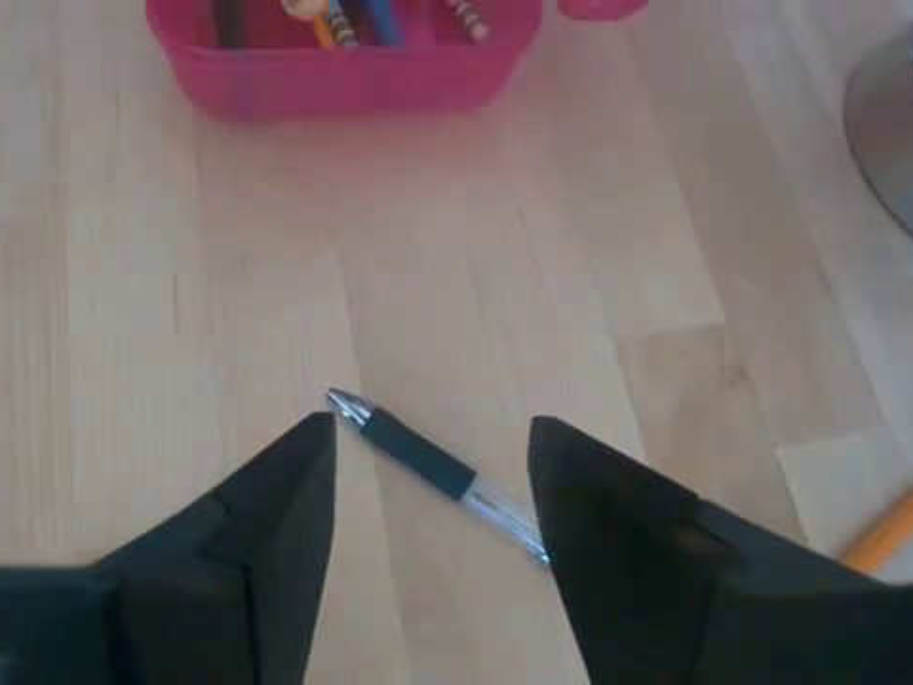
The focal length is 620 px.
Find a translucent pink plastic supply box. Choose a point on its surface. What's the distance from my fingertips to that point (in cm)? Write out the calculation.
Where the fingertips would meet: pixel (432, 446), depth: about 10.9 cm
Translucent pink plastic supply box: pixel (284, 78), depth: about 21.5 cm
Ahead = object depth - fingertip depth = 21.5 - 10.9 = 10.6 cm
Right of the fingertips: about -4.1 cm
Down from the fingertips: about -11.0 cm
Distance = sqrt(ahead^2 + right^2 + down^2) = sqrt(10.6^2 + (-4.1)^2 + (-11.0)^2) = 15.8 cm
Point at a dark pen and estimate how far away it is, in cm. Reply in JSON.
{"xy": [447, 474], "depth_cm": 19.3}
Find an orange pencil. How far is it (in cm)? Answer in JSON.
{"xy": [910, 516], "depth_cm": 20.6}
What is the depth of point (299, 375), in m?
0.21
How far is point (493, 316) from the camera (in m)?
0.22
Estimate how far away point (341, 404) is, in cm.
20.0
